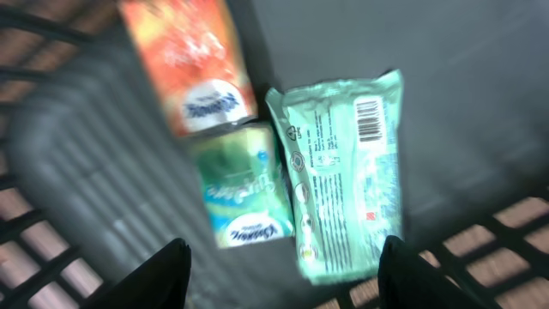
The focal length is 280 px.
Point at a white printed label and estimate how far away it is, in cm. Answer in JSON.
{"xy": [212, 104], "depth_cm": 15.5}
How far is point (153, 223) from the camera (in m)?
0.21
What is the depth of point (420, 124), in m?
0.18
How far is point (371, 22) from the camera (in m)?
0.17
